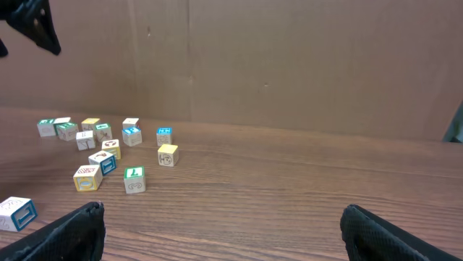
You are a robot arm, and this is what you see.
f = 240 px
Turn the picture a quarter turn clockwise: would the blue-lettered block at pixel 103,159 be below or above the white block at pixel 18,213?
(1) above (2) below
(2)
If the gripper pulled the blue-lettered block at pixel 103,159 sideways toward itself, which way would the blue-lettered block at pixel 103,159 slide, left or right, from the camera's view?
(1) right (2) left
(1)
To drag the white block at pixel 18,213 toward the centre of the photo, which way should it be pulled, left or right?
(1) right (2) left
(1)
